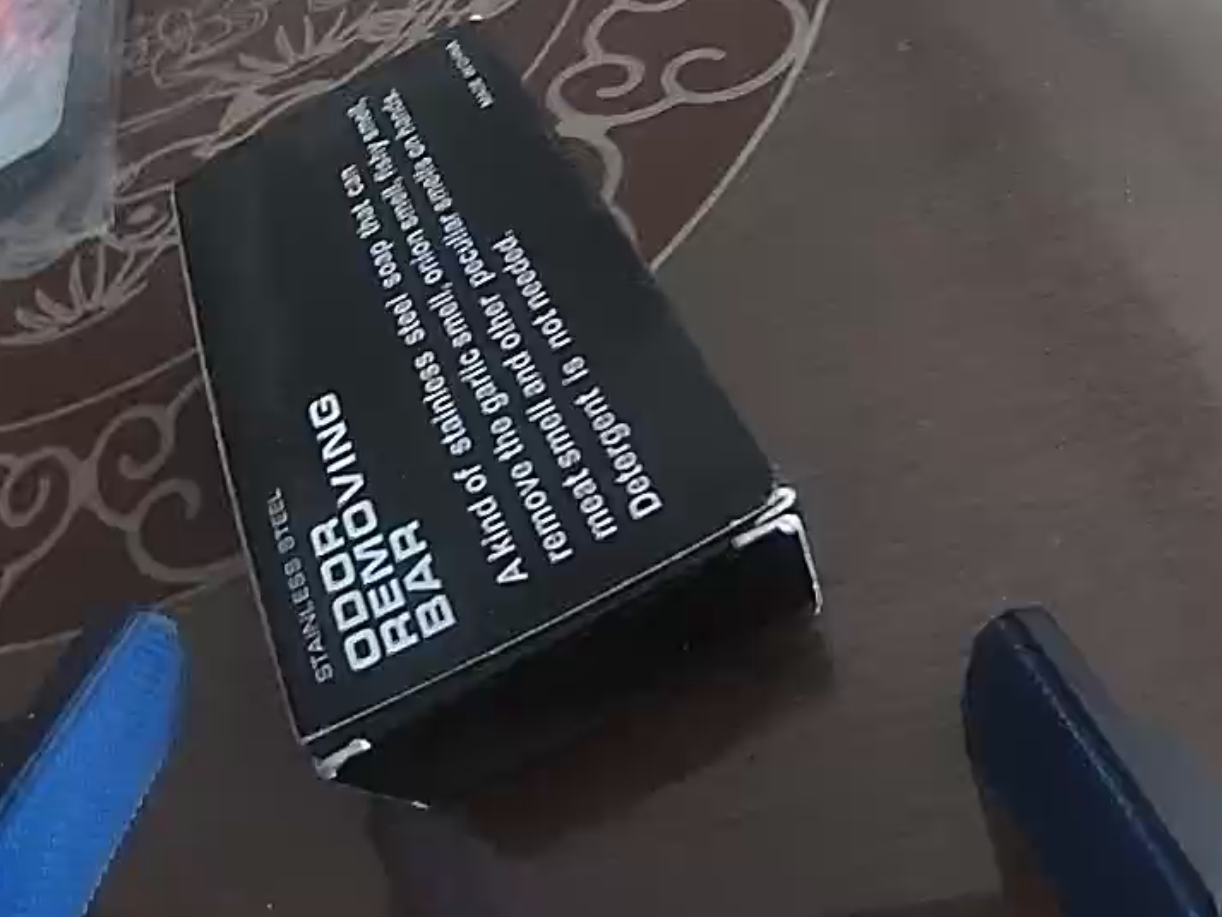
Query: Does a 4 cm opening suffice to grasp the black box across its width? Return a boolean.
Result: false
